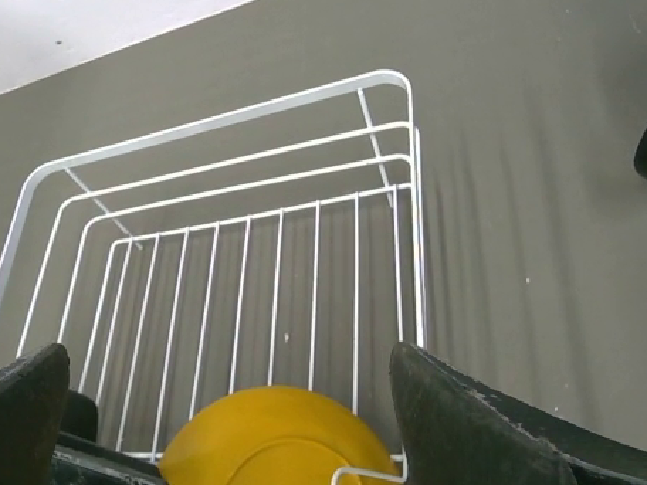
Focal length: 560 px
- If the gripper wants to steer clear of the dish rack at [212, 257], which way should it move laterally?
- right
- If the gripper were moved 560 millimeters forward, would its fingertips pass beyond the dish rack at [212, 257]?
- yes
